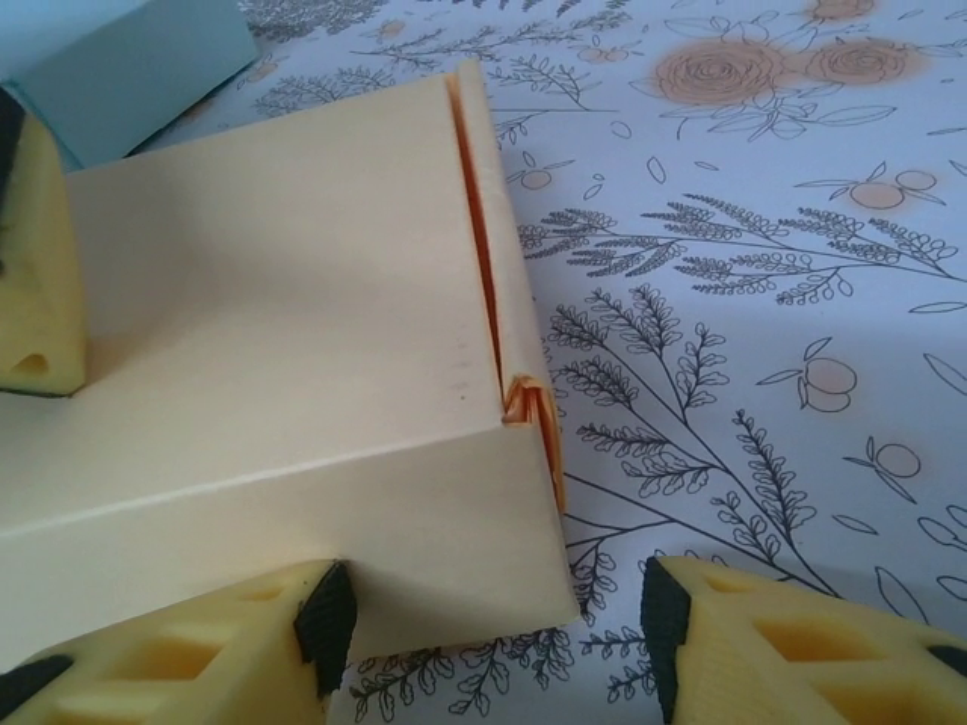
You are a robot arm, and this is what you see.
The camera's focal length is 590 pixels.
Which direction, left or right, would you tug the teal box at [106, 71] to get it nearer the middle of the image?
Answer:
right
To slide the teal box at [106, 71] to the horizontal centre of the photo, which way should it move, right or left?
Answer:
right
